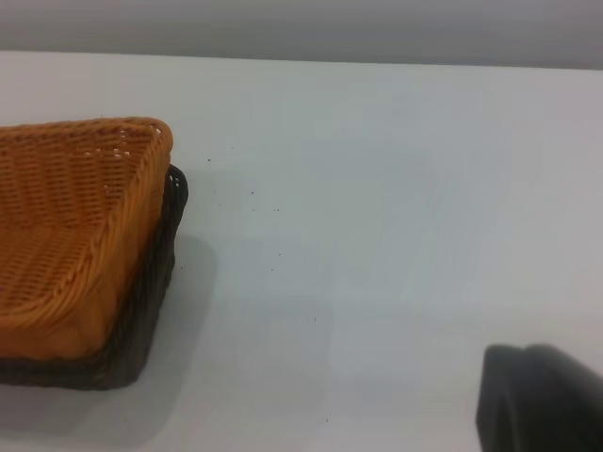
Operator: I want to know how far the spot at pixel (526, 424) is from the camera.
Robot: approx. 0.105 m
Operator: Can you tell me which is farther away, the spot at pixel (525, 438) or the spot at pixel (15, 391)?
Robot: the spot at pixel (15, 391)
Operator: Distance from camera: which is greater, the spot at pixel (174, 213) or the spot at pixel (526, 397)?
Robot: the spot at pixel (174, 213)
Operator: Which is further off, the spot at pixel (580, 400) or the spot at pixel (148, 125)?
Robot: the spot at pixel (148, 125)
